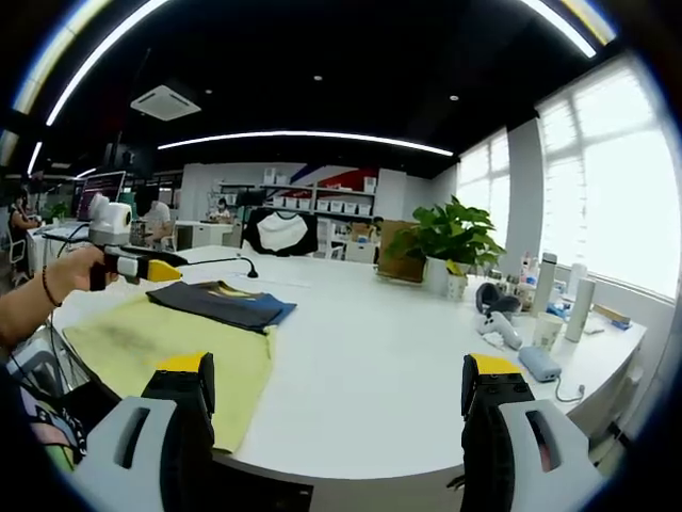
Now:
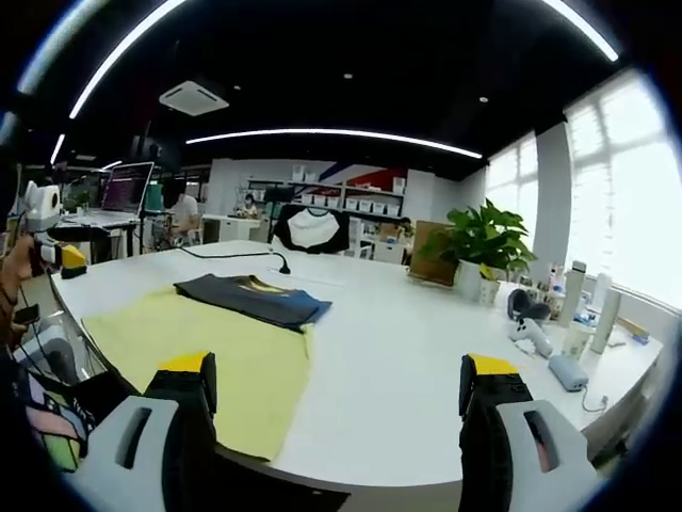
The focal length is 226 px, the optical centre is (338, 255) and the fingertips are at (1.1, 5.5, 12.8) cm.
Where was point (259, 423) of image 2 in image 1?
[224, 419]
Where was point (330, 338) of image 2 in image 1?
[294, 339]
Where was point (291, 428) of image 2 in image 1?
[252, 423]
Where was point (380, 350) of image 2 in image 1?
[343, 348]
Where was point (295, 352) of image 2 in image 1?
[258, 353]
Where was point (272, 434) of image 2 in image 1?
[234, 429]
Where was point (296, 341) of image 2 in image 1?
[260, 343]
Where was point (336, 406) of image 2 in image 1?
[295, 402]
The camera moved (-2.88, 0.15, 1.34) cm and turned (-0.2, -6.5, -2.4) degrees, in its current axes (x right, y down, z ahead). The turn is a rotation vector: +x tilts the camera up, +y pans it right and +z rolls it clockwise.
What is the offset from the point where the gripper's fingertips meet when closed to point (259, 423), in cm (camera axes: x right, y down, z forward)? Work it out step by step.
In image 1: (224, 419)
Lens distortion: too large to triangulate
Depth ≈ 15.8 cm
Right of the camera ≈ -7.3 cm
Down from the camera ≈ 15.7 cm
Offset = (right, down, depth) − fingertips = (-7.3, 15.7, 15.8) − (1.1, 5.5, 12.8) = (-8.4, 10.2, 3.0) cm
Between the fingers? no
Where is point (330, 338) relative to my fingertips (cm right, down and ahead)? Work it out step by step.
In image 1: (294, 339)
Lens distortion: too large to triangulate
Depth ≈ 35.5 cm
Right of the camera ≈ -1.2 cm
Down from the camera ≈ 13.7 cm
Offset = (right, down, depth) − fingertips = (-1.2, 13.7, 35.5) − (1.1, 5.5, 12.8) = (-2.3, 8.2, 22.7) cm
Between the fingers? no
